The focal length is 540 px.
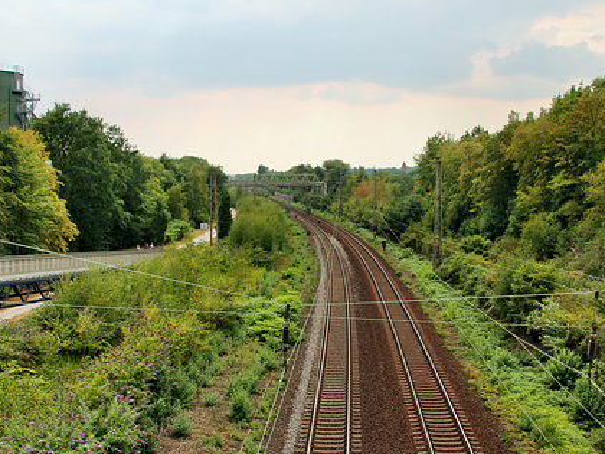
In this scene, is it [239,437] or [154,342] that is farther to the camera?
[154,342]

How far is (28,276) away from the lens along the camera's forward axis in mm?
29018

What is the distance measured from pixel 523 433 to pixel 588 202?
24975 millimetres

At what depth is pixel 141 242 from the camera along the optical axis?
59.3 metres

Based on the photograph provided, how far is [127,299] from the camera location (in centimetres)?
2297

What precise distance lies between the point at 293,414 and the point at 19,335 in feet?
39.5

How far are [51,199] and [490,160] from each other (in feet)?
119

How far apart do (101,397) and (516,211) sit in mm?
36069

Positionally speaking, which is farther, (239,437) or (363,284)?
(363,284)

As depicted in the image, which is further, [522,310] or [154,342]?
[522,310]

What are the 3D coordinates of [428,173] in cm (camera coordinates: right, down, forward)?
(1683, -712, 7332)

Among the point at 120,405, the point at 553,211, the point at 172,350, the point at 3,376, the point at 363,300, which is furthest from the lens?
the point at 553,211

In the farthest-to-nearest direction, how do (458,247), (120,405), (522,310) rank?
(458,247) → (522,310) → (120,405)

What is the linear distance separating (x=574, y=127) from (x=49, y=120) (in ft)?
142

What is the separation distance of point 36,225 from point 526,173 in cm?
3681

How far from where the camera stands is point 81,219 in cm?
4733

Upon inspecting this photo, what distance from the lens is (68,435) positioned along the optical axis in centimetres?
1146

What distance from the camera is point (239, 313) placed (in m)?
25.7

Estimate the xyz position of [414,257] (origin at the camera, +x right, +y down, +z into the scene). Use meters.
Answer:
(10.02, 2.75, 49.14)

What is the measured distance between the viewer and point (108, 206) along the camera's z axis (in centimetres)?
4831

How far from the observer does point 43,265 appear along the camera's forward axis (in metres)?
30.8

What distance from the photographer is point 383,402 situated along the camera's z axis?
17.4 m

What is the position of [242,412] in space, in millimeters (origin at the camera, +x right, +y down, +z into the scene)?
(-1855, 5743, 16474)
